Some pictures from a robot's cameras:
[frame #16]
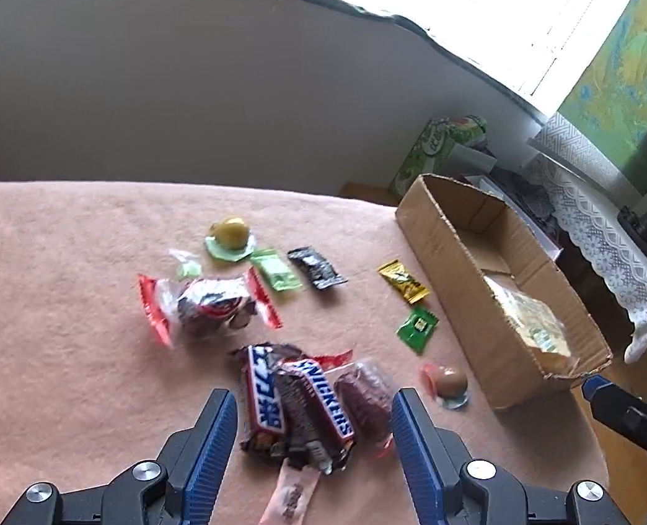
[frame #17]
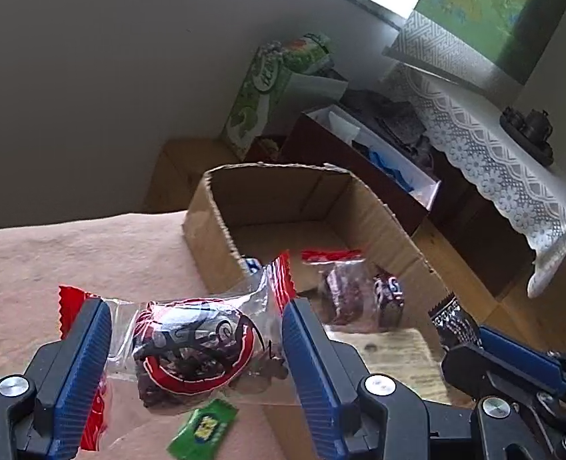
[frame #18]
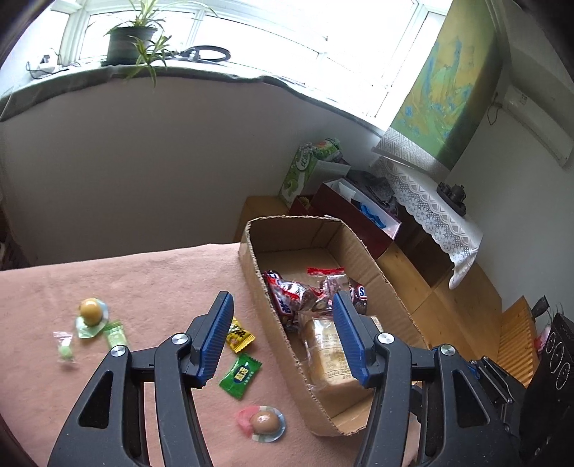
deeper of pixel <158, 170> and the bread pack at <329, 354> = pixel <158, 170>
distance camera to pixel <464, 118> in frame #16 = 887mm
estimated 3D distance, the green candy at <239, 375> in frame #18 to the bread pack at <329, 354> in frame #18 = 91mm
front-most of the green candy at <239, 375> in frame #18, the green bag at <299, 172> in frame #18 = the green candy
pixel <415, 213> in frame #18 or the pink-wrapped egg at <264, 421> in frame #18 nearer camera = the pink-wrapped egg at <264, 421> in frame #18
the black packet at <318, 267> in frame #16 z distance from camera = 304mm
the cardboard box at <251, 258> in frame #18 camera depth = 230mm
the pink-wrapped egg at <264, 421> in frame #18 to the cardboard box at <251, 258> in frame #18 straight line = 167mm
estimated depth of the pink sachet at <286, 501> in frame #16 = 170mm
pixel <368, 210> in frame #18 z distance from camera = 792mm
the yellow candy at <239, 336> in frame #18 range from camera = 211mm
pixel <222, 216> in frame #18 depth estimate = 843mm
